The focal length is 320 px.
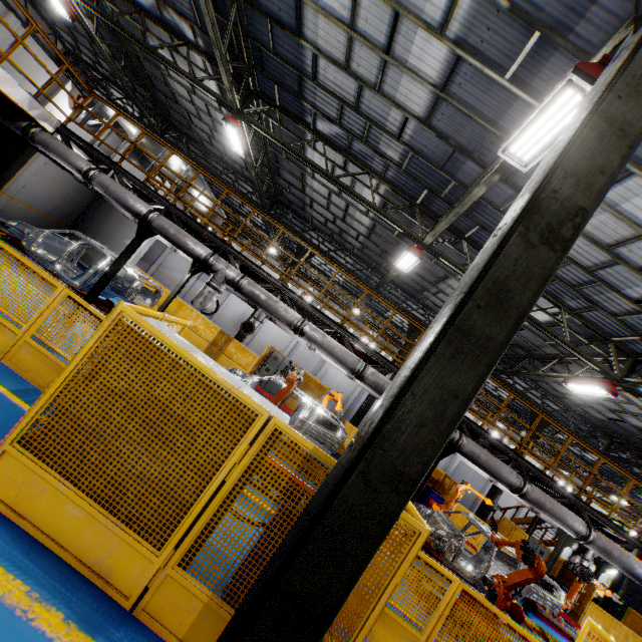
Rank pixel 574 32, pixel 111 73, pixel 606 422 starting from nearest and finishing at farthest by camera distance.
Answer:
pixel 574 32 < pixel 606 422 < pixel 111 73

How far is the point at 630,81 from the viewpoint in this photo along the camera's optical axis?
2469mm

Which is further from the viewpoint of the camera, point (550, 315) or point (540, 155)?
point (550, 315)

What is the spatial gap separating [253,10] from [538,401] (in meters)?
23.5

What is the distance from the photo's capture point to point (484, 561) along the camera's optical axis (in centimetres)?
1118

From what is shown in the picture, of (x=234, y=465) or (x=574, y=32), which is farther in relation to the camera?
(x=574, y=32)

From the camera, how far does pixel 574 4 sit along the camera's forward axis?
180 inches

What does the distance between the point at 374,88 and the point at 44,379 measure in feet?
30.1

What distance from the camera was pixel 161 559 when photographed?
312 centimetres

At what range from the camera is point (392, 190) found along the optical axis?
1062 centimetres

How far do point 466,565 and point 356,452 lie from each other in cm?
1261

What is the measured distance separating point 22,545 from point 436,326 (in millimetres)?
4198

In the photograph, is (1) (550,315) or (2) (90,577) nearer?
(2) (90,577)

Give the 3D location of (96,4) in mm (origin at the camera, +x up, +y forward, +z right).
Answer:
(11962, 12133, -8474)

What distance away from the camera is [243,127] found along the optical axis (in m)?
11.4

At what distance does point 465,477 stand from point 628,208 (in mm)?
32020

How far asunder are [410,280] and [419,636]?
13799 mm

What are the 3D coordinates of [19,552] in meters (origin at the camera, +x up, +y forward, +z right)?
(-2.09, 2.90, -2.73)

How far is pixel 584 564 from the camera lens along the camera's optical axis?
41.0 feet

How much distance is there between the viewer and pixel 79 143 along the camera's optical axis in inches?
364

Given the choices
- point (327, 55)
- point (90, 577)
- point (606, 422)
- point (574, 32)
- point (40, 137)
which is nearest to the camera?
point (90, 577)

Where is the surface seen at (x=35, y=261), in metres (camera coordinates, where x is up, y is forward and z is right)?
(1.92, 10.34, -9.20)

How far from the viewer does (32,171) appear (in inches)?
521
